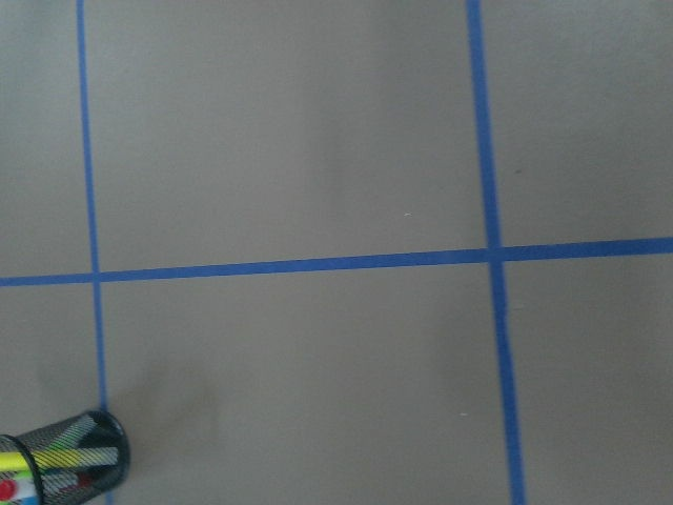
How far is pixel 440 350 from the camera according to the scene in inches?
14.11

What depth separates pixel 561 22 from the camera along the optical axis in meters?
0.32

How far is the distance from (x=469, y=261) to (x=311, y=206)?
0.444 feet

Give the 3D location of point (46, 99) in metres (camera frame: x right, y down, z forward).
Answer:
(-0.324, -0.169, 0.540)

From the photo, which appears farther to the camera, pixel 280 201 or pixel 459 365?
pixel 280 201

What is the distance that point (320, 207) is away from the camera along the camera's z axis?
399 millimetres

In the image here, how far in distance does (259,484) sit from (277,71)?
0.36m

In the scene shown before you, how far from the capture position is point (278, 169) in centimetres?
41.6

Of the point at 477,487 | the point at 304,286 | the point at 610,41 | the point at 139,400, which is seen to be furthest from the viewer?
the point at 139,400

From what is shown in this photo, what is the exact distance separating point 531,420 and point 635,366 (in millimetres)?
75

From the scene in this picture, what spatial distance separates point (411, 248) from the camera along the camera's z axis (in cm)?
36.7

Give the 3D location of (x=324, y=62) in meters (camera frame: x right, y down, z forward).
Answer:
(-0.010, -0.154, 0.397)

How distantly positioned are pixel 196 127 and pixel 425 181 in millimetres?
226

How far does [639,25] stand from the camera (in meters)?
0.30

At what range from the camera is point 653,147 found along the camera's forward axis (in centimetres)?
30.2

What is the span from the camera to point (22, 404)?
1.844 feet

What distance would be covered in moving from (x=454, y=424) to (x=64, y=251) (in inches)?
17.29

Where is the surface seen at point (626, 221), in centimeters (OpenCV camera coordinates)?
(18.4, -1.9, 30.8)

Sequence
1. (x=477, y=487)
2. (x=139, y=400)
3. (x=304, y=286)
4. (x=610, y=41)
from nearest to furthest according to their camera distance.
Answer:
1. (x=610, y=41)
2. (x=477, y=487)
3. (x=304, y=286)
4. (x=139, y=400)

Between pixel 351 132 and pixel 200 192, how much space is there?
158mm

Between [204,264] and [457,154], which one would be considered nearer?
[457,154]

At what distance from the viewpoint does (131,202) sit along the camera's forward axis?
486mm

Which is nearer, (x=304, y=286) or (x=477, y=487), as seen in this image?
(x=477, y=487)
